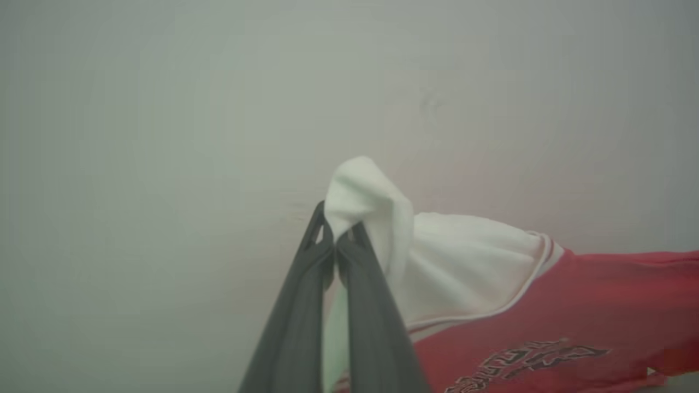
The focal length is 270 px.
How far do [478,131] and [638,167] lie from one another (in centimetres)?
19.4

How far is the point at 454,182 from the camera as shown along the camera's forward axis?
25.2cm

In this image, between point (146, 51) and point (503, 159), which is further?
point (503, 159)

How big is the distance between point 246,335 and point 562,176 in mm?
371

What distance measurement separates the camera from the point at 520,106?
234 millimetres

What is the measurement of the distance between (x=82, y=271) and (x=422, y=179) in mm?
342

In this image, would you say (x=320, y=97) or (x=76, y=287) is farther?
(x=76, y=287)

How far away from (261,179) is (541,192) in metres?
0.27

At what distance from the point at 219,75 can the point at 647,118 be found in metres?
0.40

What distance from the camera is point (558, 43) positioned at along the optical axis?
22.0cm

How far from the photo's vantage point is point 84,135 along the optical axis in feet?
0.69

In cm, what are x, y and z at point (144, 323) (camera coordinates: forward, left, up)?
(27.9, 21.8, -14.6)

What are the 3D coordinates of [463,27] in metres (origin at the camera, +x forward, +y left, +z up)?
(0.210, -0.092, 0.128)

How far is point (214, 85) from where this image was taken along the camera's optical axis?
207 mm

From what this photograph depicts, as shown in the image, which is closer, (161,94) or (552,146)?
(161,94)

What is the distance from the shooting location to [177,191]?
0.763 ft

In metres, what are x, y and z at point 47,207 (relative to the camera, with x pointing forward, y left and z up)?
(0.227, 0.269, -0.018)

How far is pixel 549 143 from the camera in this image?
0.813 ft

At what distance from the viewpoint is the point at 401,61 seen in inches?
8.41

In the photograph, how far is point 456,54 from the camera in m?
0.21

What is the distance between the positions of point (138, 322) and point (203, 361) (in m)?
0.08
